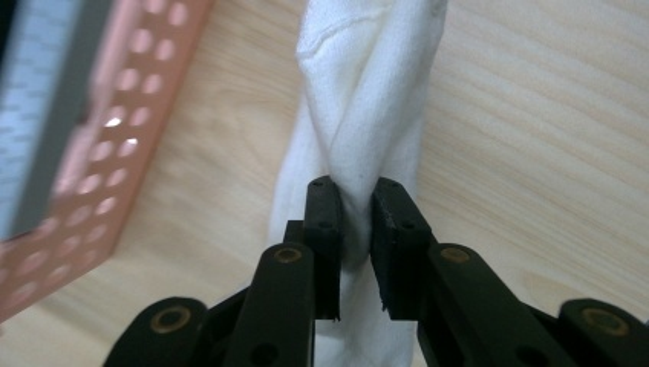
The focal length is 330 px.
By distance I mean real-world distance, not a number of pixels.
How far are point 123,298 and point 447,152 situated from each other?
190 mm

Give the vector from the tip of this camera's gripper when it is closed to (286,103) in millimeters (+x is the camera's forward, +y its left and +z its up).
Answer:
(43, 26, 44)

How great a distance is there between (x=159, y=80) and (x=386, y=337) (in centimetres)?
13.6

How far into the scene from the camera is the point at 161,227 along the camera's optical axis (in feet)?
0.573

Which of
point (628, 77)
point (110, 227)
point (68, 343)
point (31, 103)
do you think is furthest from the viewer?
point (68, 343)

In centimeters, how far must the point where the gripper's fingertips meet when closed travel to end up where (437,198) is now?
6.1

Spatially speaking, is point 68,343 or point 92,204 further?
point 68,343

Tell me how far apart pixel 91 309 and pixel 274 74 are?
170 mm

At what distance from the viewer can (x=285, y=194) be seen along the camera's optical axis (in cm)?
15.9

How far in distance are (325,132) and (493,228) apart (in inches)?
3.87

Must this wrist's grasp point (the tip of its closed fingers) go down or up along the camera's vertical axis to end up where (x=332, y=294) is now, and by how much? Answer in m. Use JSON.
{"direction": "down", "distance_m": 0.020}

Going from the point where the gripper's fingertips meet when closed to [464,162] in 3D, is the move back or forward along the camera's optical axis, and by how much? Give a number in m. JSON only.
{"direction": "forward", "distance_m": 0.038}

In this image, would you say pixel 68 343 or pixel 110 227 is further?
pixel 68 343

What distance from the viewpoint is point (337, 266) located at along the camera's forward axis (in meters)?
0.078

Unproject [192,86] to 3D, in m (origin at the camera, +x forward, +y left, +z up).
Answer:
(0.160, 0.064, 0.047)

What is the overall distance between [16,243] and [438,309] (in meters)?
0.133

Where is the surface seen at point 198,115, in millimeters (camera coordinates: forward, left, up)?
(162, 61, 33)

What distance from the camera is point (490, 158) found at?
149 mm

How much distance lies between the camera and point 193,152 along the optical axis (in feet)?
0.543

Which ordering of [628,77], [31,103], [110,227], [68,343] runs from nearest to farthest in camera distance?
[31,103] → [628,77] → [110,227] → [68,343]

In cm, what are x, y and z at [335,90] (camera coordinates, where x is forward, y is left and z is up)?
(10.2, -0.4, 2.8)

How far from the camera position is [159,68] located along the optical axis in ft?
0.450

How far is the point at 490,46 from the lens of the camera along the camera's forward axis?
14.1 centimetres

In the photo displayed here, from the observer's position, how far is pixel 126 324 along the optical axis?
0.188 meters

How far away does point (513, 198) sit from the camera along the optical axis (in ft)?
0.493

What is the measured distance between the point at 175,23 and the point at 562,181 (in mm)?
177

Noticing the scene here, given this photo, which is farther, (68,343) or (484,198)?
(68,343)
